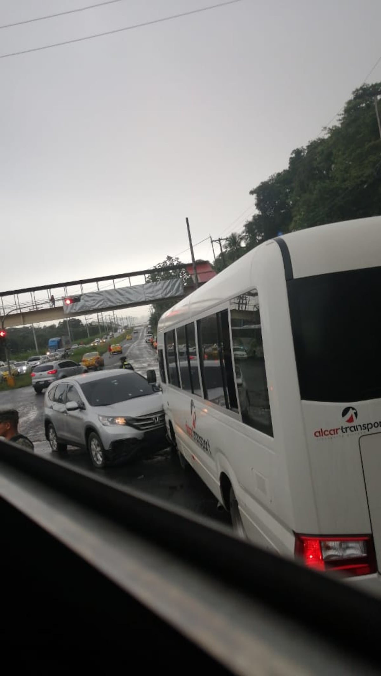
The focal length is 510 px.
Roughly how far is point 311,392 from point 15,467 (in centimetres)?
194

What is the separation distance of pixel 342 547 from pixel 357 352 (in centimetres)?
117

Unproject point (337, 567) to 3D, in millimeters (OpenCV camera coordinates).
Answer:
(849, 1329, 2951)

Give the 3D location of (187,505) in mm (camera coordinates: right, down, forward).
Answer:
(-40, 2194, 6672)

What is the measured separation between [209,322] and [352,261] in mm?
2150

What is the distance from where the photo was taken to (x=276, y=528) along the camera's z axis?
3348 millimetres

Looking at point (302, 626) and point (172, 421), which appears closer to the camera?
point (302, 626)

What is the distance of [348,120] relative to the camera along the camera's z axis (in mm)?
46000

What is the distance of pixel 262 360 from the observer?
11.5 ft

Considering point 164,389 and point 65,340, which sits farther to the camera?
point 65,340

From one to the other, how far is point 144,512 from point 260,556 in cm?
33

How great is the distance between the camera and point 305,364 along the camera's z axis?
322 centimetres

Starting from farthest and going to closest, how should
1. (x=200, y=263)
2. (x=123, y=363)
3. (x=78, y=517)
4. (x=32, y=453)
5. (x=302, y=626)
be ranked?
(x=200, y=263) > (x=123, y=363) > (x=32, y=453) > (x=78, y=517) > (x=302, y=626)

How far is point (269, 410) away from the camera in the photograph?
340 centimetres

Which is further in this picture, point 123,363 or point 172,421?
point 123,363

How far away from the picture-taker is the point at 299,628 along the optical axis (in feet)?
2.50

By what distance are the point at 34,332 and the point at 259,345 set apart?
206 feet

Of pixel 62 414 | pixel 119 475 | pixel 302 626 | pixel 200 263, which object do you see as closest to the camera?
pixel 302 626

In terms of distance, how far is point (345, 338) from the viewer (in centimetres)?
324

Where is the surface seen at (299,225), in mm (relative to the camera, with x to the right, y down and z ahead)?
(9906, -10193, 46125)

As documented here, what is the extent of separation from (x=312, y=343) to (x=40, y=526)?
2328 mm

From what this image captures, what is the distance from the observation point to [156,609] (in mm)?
833

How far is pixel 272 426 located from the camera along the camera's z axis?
3.35m
